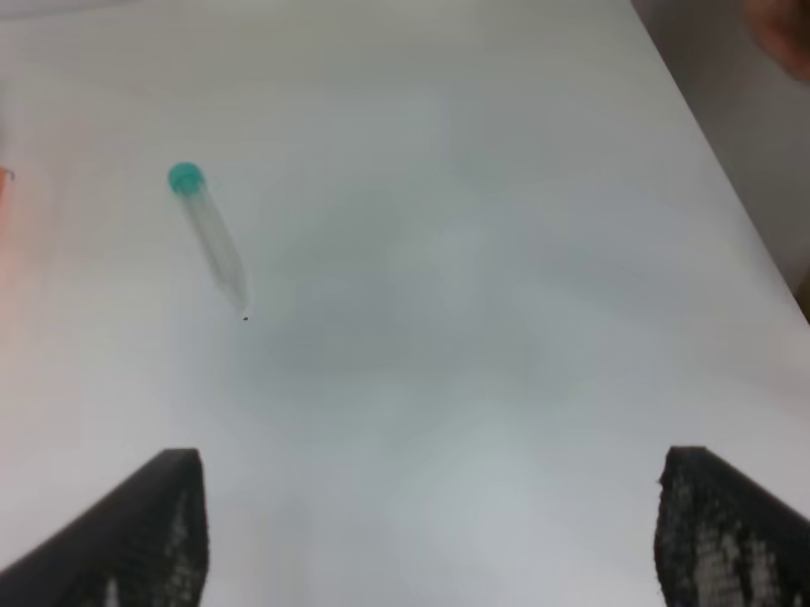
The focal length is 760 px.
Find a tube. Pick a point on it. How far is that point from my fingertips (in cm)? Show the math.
Where the fingertips would meet: at (432, 504), depth ≈ 12.0 cm
Tube: at (210, 238), depth ≈ 48.3 cm
Ahead = object depth − fingertip depth = 48.3 − 12.0 = 36.3 cm
Right of the fingertips ≈ -12.6 cm
Down from the fingertips ≈ -7.5 cm
Distance = √(ahead² + right² + down²) = √(36.3² + (-12.6)² + (-7.5)²) = 39.1 cm
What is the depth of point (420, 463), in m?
0.389
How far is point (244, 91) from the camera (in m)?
0.565
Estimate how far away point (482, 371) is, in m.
0.418
